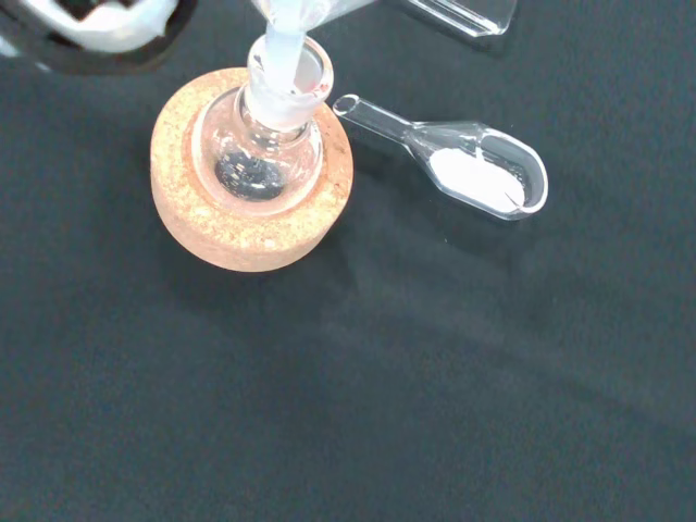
What is the depth value of the surface at (x=645, y=69) (millimeters)? Use a full sentence.
Answer:
Relative to the camera, the surface at (x=645, y=69) sits at a depth of 379 mm.
What's the straight distance from the surface at (x=461, y=369) over to the surface at (x=645, y=69) (millimeters)? Use a full sentence.
Answer:
The real-world distance between the surface at (x=461, y=369) and the surface at (x=645, y=69) is approximately 214 mm.
What's the range from the camera to the surface at (x=12, y=84) (millimeters)? Use a full sentence.
Answer:
The surface at (x=12, y=84) appears at a camera distance of 270 mm.
Tell me how far into the scene the surface at (x=291, y=241) sits, measured from the camera. I need it in millimeters. Use a full sentence.
Answer:
The distance from the camera to the surface at (x=291, y=241) is 256 mm.
Could you work out the distance between the surface at (x=568, y=20) and the surface at (x=215, y=350) (millimeters)? Use a full sentence.
Answer:
The vector from the surface at (x=568, y=20) to the surface at (x=215, y=350) has a length of 267 mm.
